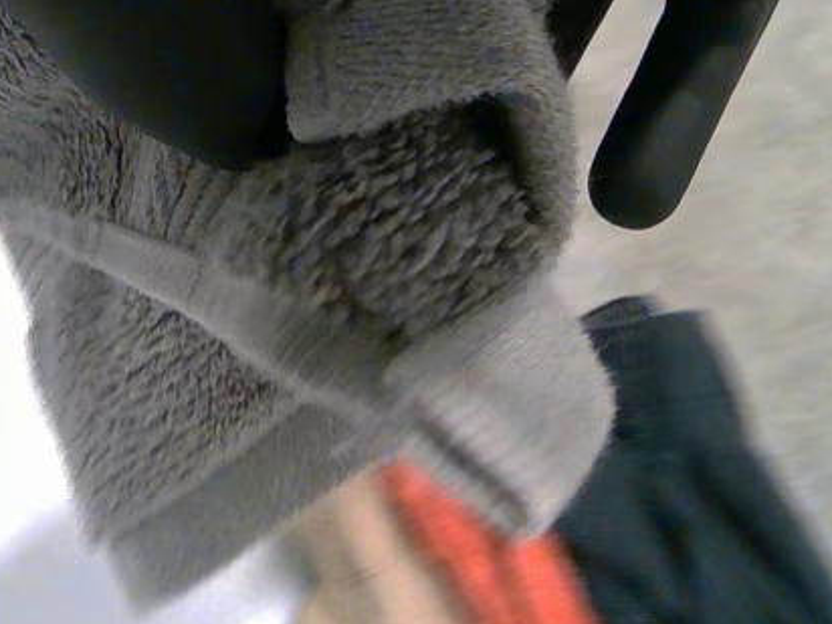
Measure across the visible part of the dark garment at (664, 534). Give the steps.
True span: about 7.9 cm
Edges: (582, 576), (771, 481)
Span in pixels = sqrt((771 - 582)^2 + (576 - 481)^2) = 212 px
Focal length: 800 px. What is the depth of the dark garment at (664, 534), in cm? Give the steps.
Depth = focal length * true span / span in pixels = 800 * 7.9 / 212 = 29.8 cm
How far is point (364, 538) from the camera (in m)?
0.327
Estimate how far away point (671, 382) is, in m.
0.303
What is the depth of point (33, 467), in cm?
33.4
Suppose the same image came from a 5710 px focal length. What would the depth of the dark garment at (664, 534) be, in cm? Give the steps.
Depth = focal length * true span / span in pixels = 5710 * 7.9 / 212 = 212.8 cm
